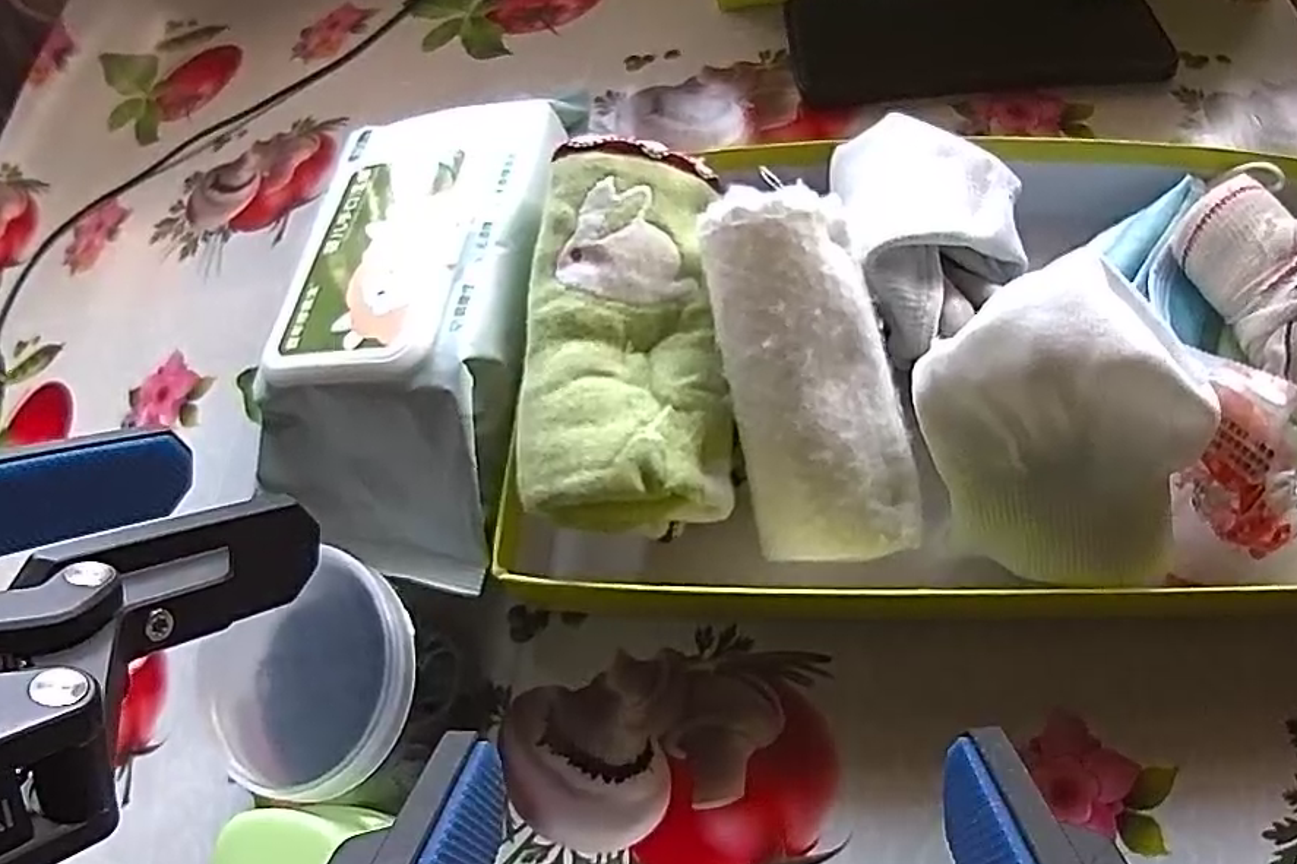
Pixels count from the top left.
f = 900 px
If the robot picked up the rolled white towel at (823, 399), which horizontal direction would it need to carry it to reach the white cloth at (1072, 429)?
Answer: right
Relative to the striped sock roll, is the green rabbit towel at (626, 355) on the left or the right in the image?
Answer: left
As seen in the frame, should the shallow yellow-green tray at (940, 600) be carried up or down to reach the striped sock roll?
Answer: up
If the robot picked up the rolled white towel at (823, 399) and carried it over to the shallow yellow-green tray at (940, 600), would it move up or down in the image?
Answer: down
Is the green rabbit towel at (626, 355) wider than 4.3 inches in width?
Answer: nope
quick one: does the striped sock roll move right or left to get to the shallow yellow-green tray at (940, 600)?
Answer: left
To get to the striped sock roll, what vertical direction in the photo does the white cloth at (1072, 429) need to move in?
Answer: up
